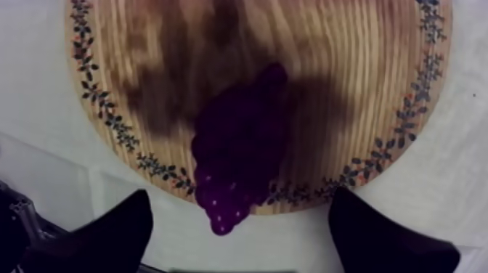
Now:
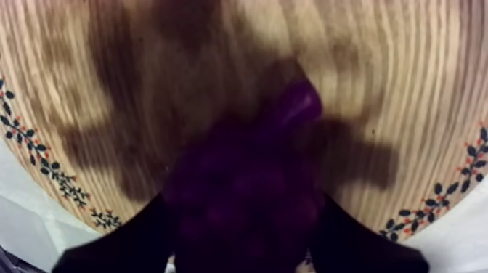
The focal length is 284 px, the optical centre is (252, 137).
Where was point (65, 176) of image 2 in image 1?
[124, 126]
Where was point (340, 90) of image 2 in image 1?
[303, 72]
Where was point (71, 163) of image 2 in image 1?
[131, 117]
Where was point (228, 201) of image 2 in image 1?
[235, 120]
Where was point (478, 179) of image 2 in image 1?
[411, 139]
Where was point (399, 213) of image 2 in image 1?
[352, 161]
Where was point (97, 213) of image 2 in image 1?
[142, 156]
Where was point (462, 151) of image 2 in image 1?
[392, 114]
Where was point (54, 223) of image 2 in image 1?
[97, 174]
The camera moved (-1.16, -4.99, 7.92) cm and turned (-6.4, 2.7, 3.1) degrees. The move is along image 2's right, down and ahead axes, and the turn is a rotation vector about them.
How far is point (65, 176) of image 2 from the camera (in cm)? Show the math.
Match in image 1: (124, 126)
Lens distortion: too large to triangulate
Depth by eye ≈ 13.8 cm
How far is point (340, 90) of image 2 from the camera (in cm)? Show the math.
Match in image 1: (303, 72)
Lens distortion: small
Corrected for the turn = (303, 72) rotated by (6.4, -2.7, -3.1) degrees = (286, 36)
Shift in x = 286 - 340 = -54 px
Pixels from centre = 286 - 252 = 34 px
Depth = (focal length × move right - pixels from centre × move ahead) / shift = (284 × (-1.16) - 34 × 7.92) / (-54) = (-329.44 - 269.28) / (-54) = -598.72 / (-54) = 11.1 cm
